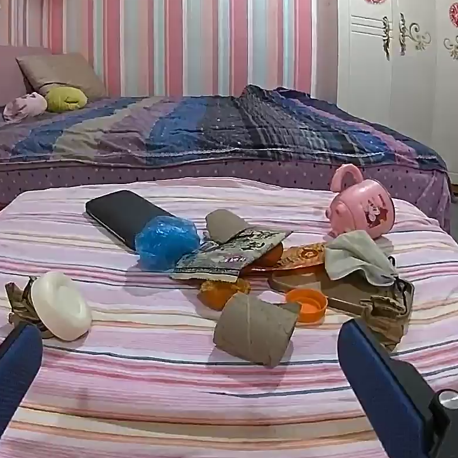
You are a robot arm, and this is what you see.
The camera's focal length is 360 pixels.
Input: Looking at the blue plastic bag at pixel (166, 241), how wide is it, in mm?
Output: ~71 millimeters
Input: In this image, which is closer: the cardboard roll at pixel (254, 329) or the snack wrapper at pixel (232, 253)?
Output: The cardboard roll
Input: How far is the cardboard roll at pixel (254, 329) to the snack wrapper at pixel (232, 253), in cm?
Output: ~11.0 centimeters
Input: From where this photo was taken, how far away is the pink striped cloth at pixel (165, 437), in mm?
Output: ~198 millimeters
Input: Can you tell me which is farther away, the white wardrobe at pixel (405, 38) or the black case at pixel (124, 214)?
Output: The white wardrobe
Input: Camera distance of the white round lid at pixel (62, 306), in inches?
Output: ~10.8 inches
